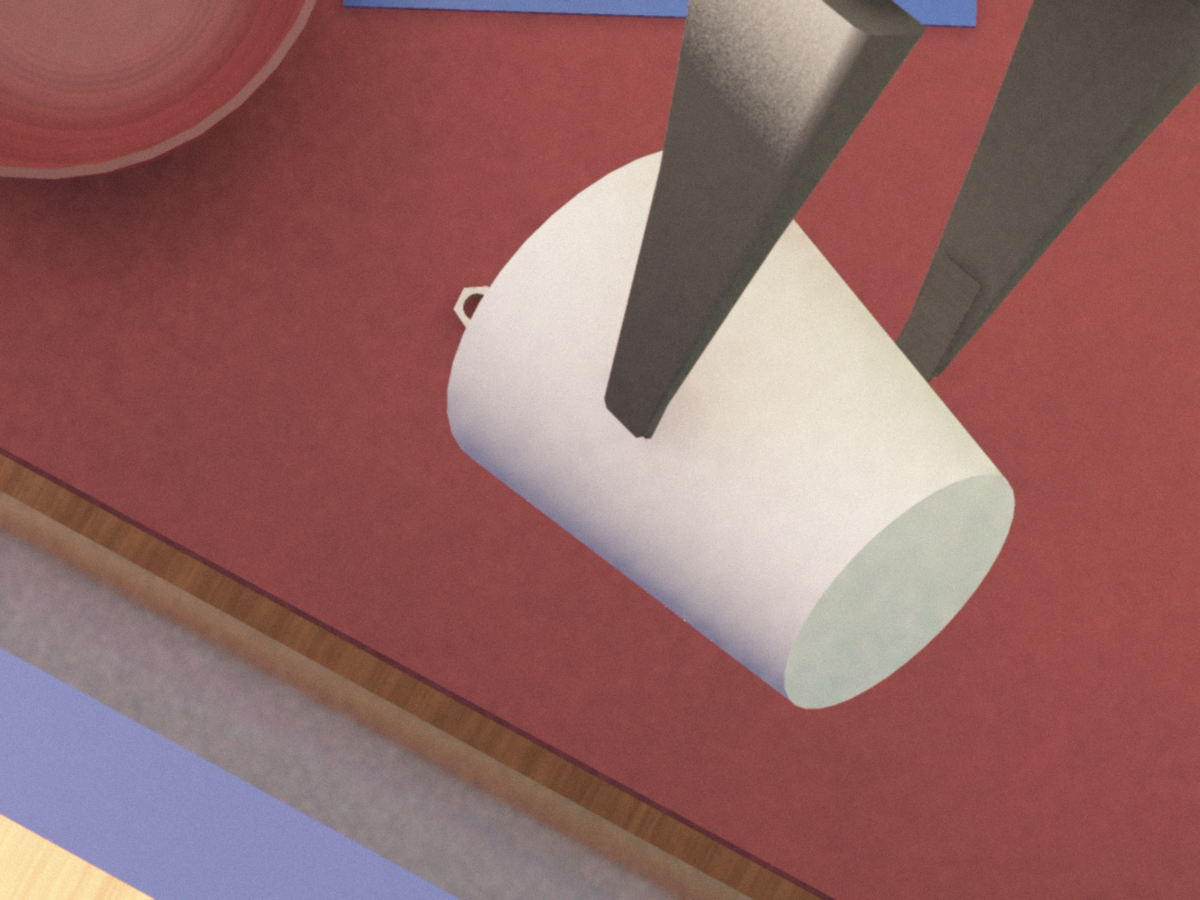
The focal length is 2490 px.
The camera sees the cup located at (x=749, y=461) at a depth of 19.5 in.
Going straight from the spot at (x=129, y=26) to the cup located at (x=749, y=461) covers 14.8 in.
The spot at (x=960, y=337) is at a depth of 21.7 in.
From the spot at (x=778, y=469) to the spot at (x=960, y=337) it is 3.1 in.
